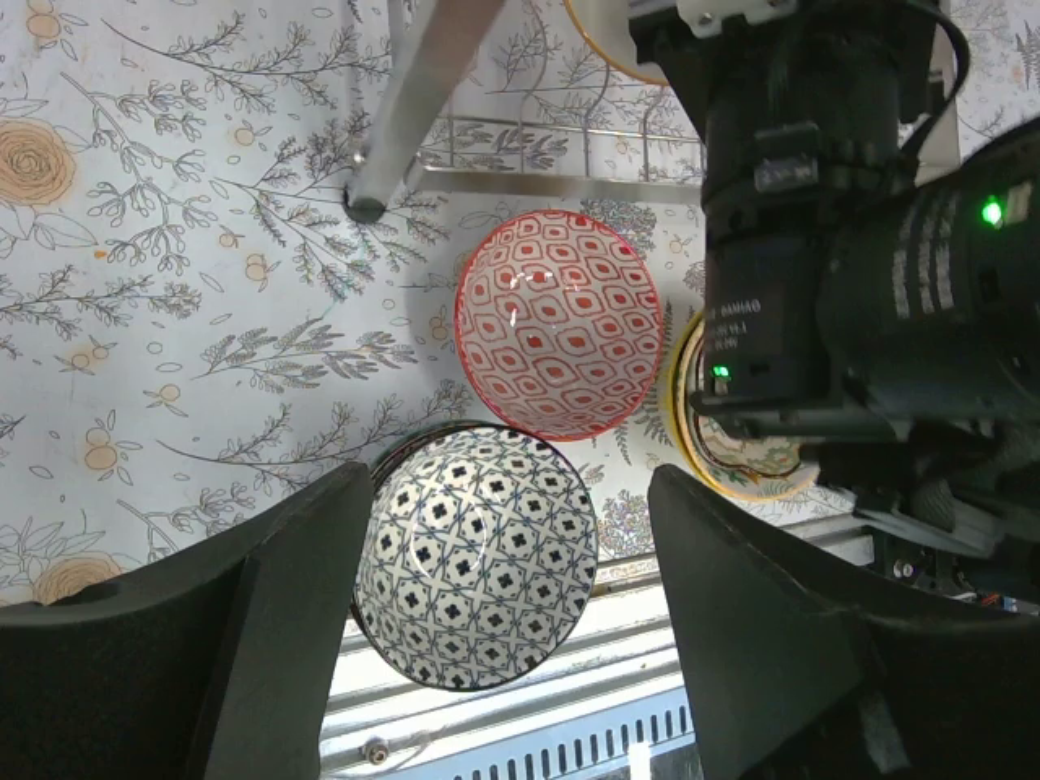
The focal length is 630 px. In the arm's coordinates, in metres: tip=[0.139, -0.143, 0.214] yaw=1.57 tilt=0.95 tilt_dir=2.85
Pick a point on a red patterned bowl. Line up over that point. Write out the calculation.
Red patterned bowl: at (558, 309)
Where the gripper would land: (399, 448)
Offset right in the image ≈ 0.103 m
Offset up in the image ≈ 0.074 m
Image right, in the arm's axes = (cos(yaw), sin(yaw)) = (cos(1.57), sin(1.57)) = (0.001, 1.000)
Image up, in the arm's axes = (-sin(yaw), cos(yaw)) = (-1.000, 0.001)
Move = offset right * image right + offset up * image up = 0.103 * (0.001, 1.000) + 0.074 * (-1.000, 0.001) = (-0.074, 0.103) m
Goal = tip + move = (0.139, -0.143) + (-0.074, 0.103) = (0.065, -0.040) m
Length of the move = sqrt((-0.074)^2 + 0.103^2) = 0.127 m
Lined up before moving (within 0.02 m)? 0.127 >= 0.02, so no
